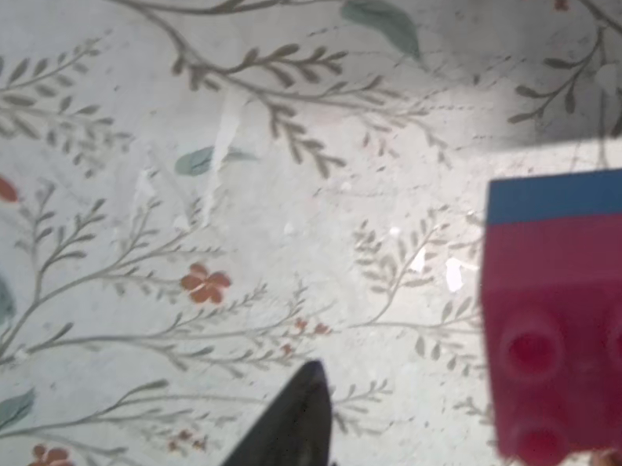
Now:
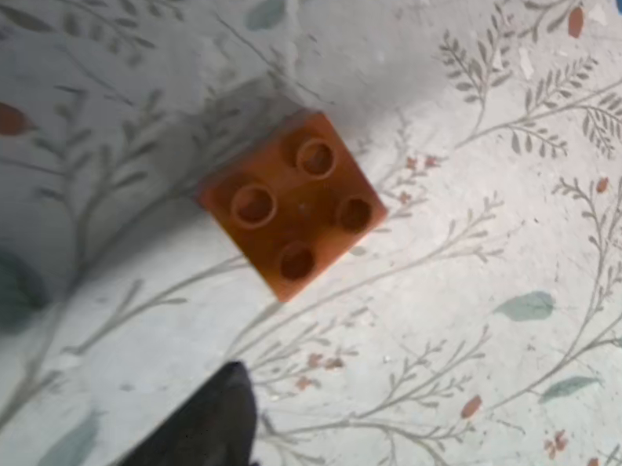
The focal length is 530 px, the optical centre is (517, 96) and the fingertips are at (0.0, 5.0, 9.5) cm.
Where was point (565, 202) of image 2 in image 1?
[467, 422]
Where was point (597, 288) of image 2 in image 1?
out of view
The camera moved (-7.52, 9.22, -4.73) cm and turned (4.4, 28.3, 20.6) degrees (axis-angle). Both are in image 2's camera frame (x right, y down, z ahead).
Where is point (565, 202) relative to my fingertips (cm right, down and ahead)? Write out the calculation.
Same point in image 1: (467, 422)
Lens distortion: small
Corrected for the turn = (467, 422) rotated by (-4.4, -28.3, -20.6) degrees = (323, 576)
Disparity in y = 576 - 202 = 374 px
Pixels from centre = 576 - 96 = 480 px
Depth = (focal length * move down - pixels from centre * move ahead) / disparity = (530 * 9.22 - 480 * (-4.73)) / 374 = (4886.6 - (-2270.4)) / 374 = 7157 / 374 = 19.1 cm
Right of the camera ~ 1.7 cm
Down from the camera ~ 3.6 cm
From the fingertips = (right, down, depth) - fingertips = (1.7, 3.6, 19.1) - (0.0, 5.0, 9.5) = (1.7, -1.4, 9.6) cm
Between the fingers? no
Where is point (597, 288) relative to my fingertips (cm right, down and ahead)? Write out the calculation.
Same point in image 1: out of view, so can't triangulate
Estimated depth ~ 20.9 cm
Right of the camera ~ 3.1 cm
Down from the camera ~ 7.1 cm
From the fingertips = (right, down, depth) - fingertips = (3.1, 7.1, 20.9) - (0.0, 5.0, 9.5) = (3.1, 2.1, 11.4) cm
Between the fingers? no
